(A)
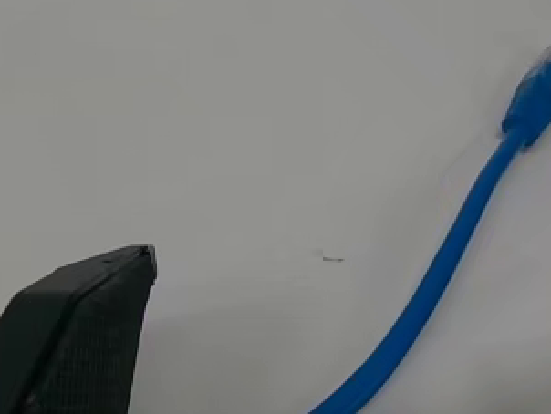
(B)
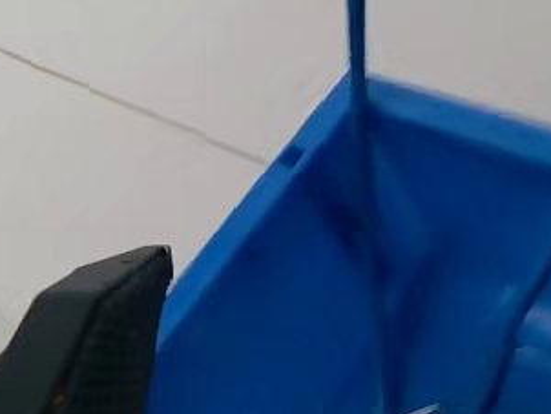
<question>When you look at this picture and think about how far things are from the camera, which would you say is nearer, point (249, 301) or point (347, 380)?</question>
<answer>It looks like point (249, 301) is nearer.</answer>
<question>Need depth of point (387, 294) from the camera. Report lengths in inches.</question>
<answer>It's about 8.7 inches away.</answer>
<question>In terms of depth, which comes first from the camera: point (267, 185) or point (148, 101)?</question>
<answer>Point (267, 185), by the look of it.</answer>
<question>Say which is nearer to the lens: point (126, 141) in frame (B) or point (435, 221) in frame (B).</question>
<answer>I'd say point (435, 221) in frame (B).</answer>
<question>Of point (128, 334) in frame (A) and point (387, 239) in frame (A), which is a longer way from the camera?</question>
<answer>The farther one is point (387, 239) in frame (A).</answer>
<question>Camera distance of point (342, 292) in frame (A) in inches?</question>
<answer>Around 5.8 inches.</answer>
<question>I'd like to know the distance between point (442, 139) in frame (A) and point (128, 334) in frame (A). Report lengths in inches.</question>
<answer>Somewhere around 4.7 inches.</answer>
